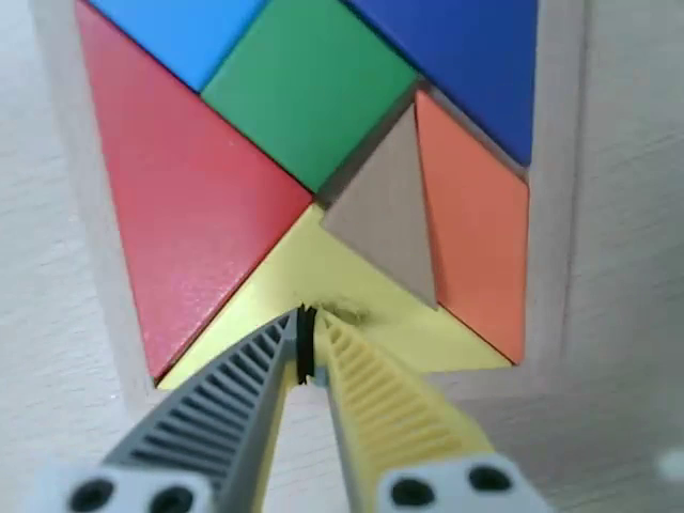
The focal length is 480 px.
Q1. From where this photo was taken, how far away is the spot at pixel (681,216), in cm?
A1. About 12.8 centimetres.

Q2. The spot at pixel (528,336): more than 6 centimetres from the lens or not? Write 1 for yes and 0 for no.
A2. 1

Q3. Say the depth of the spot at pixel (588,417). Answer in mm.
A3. About 144 millimetres.

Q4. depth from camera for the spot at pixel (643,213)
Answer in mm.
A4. About 127 millimetres.

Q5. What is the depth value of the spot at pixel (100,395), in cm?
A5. About 14.6 centimetres.

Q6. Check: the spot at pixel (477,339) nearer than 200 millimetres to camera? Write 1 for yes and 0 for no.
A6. 1

